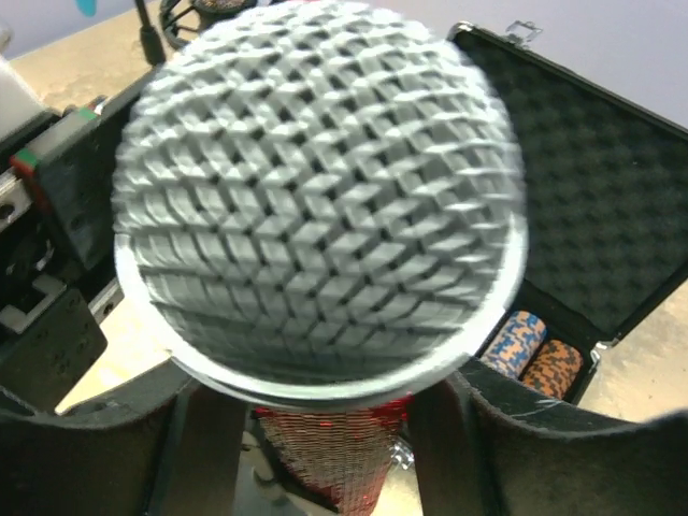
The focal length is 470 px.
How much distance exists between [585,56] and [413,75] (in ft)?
1.96

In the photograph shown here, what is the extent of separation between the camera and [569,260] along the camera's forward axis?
48.3 cm

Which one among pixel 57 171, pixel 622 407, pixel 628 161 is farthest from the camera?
pixel 622 407

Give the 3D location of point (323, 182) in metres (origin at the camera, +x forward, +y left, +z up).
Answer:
(0.061, 0.003, 0.010)

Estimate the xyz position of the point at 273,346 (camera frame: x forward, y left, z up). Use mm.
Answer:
(68, 10, -13)

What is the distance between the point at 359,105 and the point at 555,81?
16.97 inches

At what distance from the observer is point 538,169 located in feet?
1.53

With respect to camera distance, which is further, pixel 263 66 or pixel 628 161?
pixel 628 161

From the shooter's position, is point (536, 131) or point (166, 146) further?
point (536, 131)

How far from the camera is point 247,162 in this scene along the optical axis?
0.205 ft

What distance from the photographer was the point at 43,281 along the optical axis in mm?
151

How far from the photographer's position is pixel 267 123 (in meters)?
0.06

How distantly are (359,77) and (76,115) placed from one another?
0.11 metres

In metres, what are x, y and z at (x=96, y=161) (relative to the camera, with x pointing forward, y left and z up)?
(0.140, 0.076, 0.029)

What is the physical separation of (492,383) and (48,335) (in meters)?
0.14

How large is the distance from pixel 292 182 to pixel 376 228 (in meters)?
0.01

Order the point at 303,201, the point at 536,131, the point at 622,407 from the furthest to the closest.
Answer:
the point at 622,407 > the point at 536,131 > the point at 303,201

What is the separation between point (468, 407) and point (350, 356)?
1.03 inches

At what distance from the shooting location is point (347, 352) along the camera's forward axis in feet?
0.23

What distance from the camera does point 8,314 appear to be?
14.2 centimetres

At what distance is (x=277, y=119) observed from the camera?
63 mm

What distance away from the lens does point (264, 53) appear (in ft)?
0.21

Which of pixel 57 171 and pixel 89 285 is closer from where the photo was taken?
pixel 57 171
